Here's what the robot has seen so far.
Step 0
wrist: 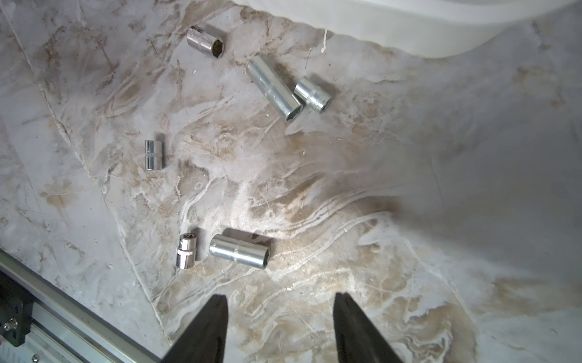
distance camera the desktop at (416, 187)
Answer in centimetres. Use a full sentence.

Relative to the camera, the desktop at (416, 187) sits at a depth of 15.4 cm.

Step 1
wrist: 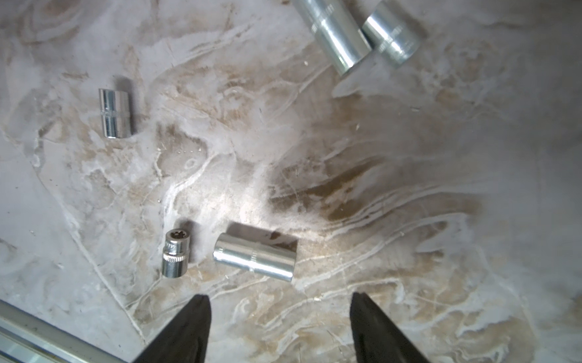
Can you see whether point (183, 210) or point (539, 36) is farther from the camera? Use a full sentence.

Checking point (183, 210) against point (539, 36), the farther from the camera turns out to be point (183, 210).

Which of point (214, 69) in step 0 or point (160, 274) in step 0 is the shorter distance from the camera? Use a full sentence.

Out of point (214, 69) in step 0 and point (160, 274) in step 0, closest to the camera is point (214, 69) in step 0.

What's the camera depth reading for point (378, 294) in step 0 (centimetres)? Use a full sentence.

The camera's distance to point (378, 294) in step 0 comes out to 16.7 cm.

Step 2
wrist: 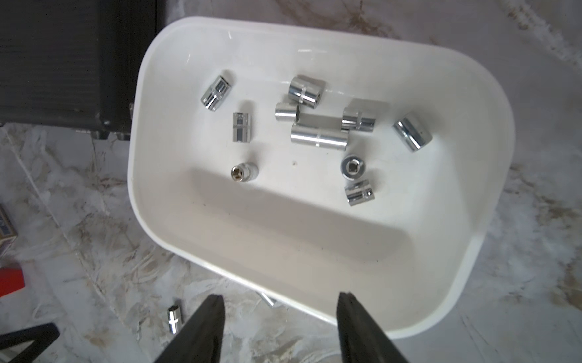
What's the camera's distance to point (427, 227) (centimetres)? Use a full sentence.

Point (427, 227) has a depth from the camera of 17.6 cm.

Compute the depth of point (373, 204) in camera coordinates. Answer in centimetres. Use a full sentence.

From where the picture was taken, point (373, 204) is about 19.7 cm away.

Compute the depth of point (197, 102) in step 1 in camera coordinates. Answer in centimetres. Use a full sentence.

The image puts point (197, 102) in step 1 at a depth of 12.5 cm.

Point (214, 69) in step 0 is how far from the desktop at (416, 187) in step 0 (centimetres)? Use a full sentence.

The desktop at (416, 187) in step 0 and point (214, 69) in step 0 are 17.6 cm apart.

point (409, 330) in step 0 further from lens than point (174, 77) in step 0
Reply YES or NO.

NO.

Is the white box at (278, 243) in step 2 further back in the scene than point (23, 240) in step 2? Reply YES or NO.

NO.

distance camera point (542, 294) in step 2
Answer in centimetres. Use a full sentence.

The z-distance from the camera to point (542, 294) in step 2 is 17.8 cm.

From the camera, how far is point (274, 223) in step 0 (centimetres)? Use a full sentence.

Point (274, 223) in step 0 lies at roughly 18.2 cm from the camera.

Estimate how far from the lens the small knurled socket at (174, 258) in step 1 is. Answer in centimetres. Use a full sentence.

The camera's distance to the small knurled socket at (174, 258) in step 1 comes out to 13.5 cm.

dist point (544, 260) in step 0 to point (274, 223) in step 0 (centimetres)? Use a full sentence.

The distance separating point (544, 260) in step 0 and point (274, 223) in step 0 is roughly 17.1 cm.

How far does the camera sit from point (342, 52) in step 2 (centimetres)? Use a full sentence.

The distance between the lens and point (342, 52) in step 2 is 14.2 cm.

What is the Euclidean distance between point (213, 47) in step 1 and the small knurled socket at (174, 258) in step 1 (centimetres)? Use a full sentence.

Taking depth into account, point (213, 47) in step 1 and the small knurled socket at (174, 258) in step 1 are 11.6 cm apart.

